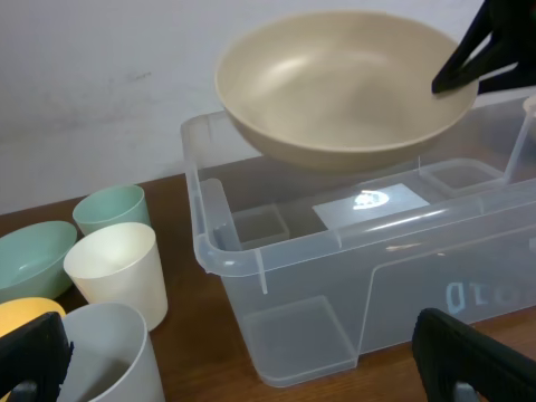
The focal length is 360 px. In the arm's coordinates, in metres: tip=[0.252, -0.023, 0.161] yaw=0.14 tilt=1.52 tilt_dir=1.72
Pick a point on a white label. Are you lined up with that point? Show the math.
White label: at (370, 204)
Going straight down, the gripper lands: below the image
Error right in the image ≈ 0.130 m
Error up in the image ≈ 0.317 m
Image right, in the arm's axes = (cos(yaw), sin(yaw)) = (cos(0.14), sin(0.14)) = (0.990, 0.140)
Image up, in the arm's axes = (-sin(yaw), cos(yaw)) = (-0.140, 0.990)
Move = error right × image right + error up × image up = 0.130 × (0.990, 0.140) + 0.317 × (-0.140, 0.990) = (0.084, 0.332) m
Target = tip + move = (0.252, -0.023) + (0.084, 0.332) = (0.336, 0.309) m
Distance to move = √(0.084² + 0.332²) = 0.342 m
Lined up (within 0.02 m)? 0.342 ≥ 0.02, so no
